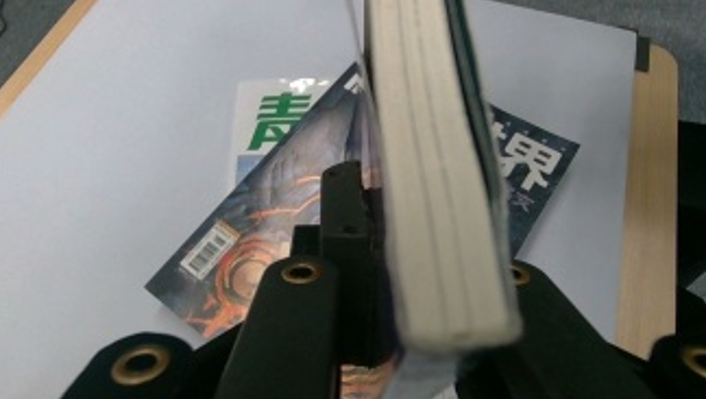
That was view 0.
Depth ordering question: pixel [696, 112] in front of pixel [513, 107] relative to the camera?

no

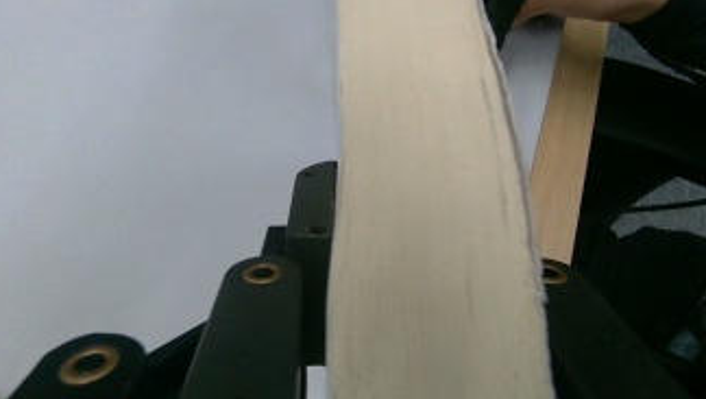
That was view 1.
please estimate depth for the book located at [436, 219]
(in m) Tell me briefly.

It's about 0.07m away.

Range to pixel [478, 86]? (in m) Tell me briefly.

It's roughly 0.08m from the lens.

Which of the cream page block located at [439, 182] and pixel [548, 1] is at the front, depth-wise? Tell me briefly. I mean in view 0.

The cream page block located at [439, 182] is closer.

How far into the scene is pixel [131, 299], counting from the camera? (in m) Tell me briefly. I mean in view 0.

It's 0.32m away.

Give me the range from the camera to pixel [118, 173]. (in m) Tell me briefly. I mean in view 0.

That's 0.37m.

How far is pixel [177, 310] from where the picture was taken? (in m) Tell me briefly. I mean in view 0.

Looks like 0.29m.

